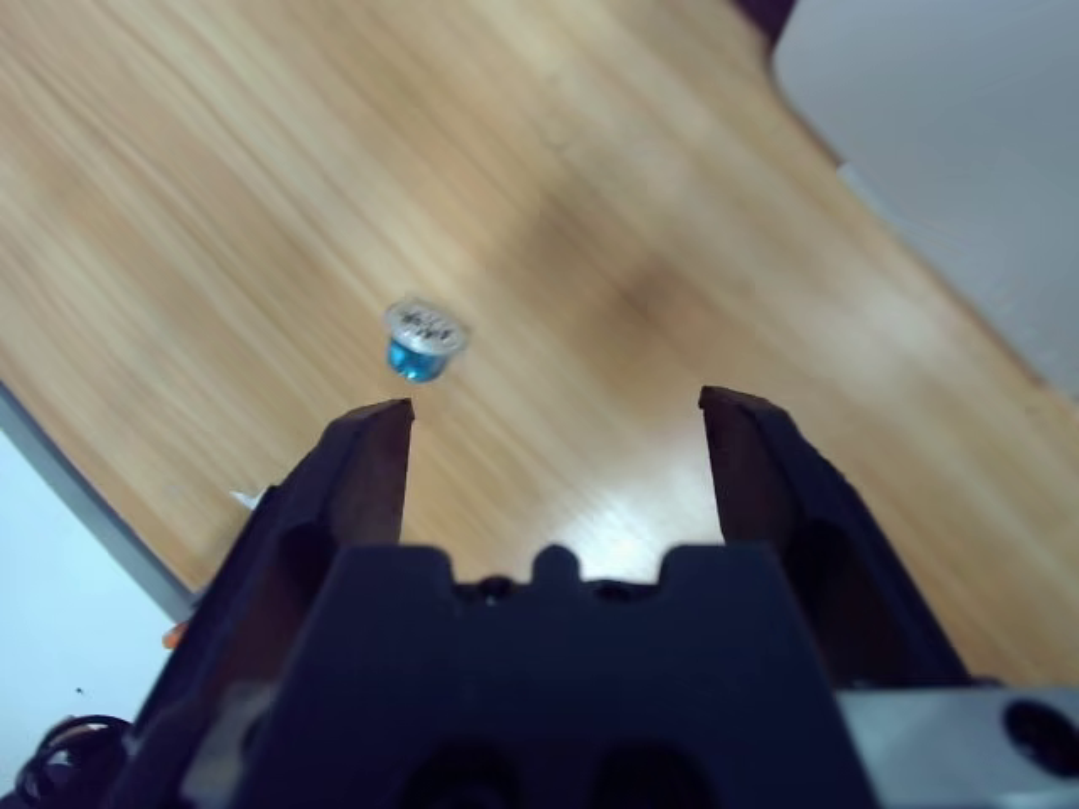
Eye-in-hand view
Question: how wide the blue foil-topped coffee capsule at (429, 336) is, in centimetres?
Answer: 3.5 cm

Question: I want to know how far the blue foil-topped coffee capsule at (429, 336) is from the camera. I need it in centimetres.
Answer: 21.8 cm

